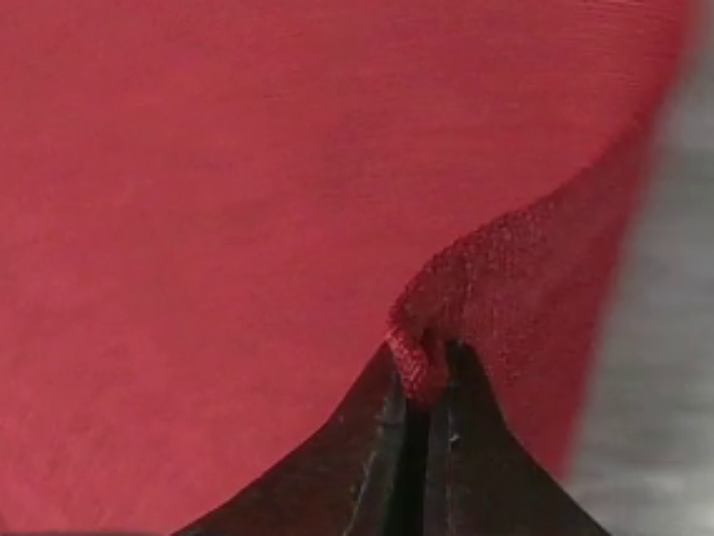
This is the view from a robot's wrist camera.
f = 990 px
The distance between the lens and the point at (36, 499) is 35 cm.
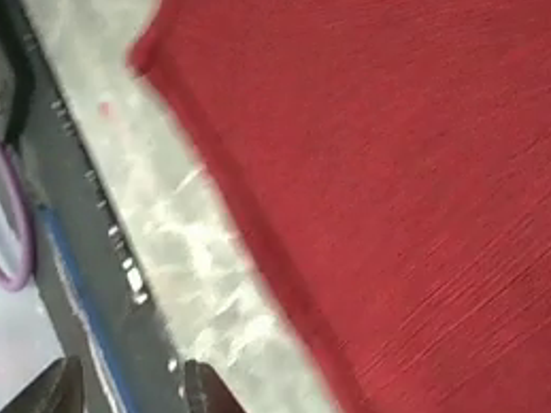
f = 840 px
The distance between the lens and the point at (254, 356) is 26 cm.
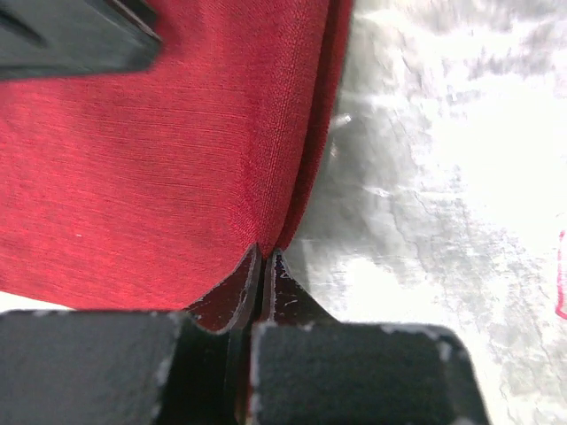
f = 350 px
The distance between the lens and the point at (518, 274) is 14 cm.
